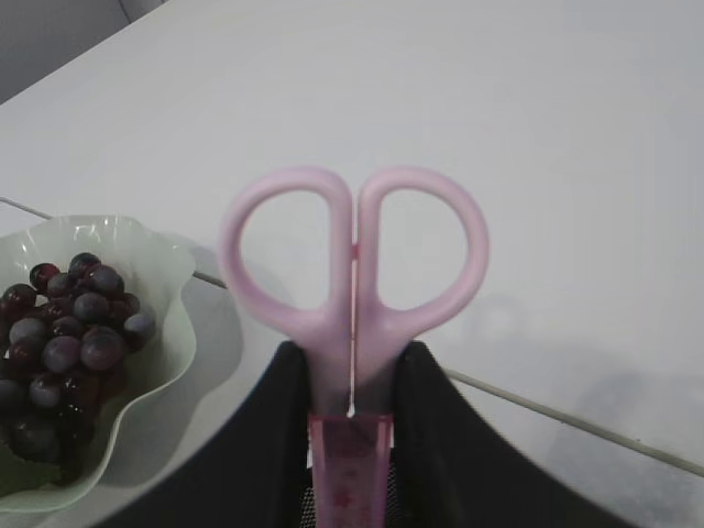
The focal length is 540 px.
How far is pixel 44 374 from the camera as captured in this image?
27.8cm

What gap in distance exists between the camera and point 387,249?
389 millimetres

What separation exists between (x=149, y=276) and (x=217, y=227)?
3.48 inches

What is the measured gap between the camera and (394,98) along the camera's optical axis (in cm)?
53.1

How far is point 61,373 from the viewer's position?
10.74 inches

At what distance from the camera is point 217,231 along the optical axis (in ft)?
1.43

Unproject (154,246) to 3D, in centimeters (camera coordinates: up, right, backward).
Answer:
(-0.2, -13.2, -35.8)

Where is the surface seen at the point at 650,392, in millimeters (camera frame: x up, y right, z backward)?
(-77, 154, -283)

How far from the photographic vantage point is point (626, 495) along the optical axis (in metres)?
0.25

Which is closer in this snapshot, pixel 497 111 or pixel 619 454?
pixel 619 454

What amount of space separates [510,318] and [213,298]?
0.20 metres

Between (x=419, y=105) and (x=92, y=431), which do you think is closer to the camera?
(x=92, y=431)

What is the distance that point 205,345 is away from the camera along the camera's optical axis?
35.6 centimetres

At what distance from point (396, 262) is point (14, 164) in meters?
0.44

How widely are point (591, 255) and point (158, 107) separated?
18.67 inches

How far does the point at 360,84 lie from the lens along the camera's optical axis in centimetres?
56.1

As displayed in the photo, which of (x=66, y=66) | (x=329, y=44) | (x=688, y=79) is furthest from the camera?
(x=66, y=66)
